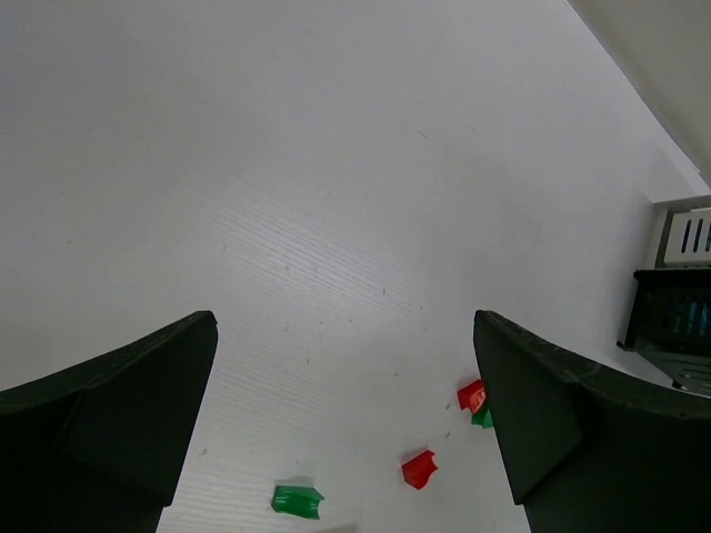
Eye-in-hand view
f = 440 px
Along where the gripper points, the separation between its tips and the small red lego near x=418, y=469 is 0.023 meters.
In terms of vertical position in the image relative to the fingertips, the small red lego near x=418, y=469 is further down.
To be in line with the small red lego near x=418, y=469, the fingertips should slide 0.058 meters to the right.
